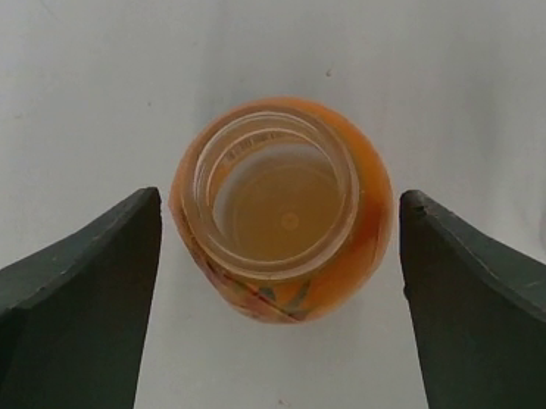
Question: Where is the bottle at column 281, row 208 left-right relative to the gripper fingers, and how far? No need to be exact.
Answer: Looks like 1 millimeter right.

